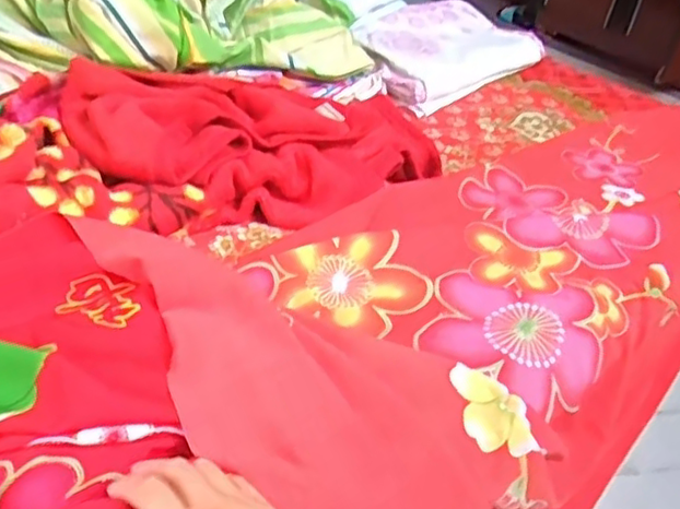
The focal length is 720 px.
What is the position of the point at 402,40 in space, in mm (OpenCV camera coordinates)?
(106, -361, 1204)

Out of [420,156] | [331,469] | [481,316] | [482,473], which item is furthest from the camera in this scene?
[420,156]

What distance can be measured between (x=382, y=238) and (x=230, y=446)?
320 mm

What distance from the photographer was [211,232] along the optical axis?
82.1cm

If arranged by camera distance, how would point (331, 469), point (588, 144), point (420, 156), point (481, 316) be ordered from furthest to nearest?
point (588, 144) > point (420, 156) > point (481, 316) > point (331, 469)

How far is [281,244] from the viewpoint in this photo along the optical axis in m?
0.817

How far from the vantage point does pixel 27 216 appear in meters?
0.711

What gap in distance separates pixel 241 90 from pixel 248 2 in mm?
281

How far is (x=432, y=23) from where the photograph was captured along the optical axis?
1268mm

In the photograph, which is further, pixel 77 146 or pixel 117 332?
pixel 77 146

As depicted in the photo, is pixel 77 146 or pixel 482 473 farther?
pixel 77 146

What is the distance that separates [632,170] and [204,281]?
663 mm

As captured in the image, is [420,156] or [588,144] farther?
[588,144]

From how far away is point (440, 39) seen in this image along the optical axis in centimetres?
123.2

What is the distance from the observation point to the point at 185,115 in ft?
2.848

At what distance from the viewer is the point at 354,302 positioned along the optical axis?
754 millimetres

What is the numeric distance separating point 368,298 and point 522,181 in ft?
1.170

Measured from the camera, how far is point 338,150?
2.860ft

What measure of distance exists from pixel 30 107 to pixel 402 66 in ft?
1.887

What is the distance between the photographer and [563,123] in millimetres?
1138

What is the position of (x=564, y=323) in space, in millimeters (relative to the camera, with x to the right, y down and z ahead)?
(236, 73, 747)

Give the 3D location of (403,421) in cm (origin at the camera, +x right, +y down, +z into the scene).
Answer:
(5.5, 14.3, 61.3)

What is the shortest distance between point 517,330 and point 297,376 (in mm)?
242
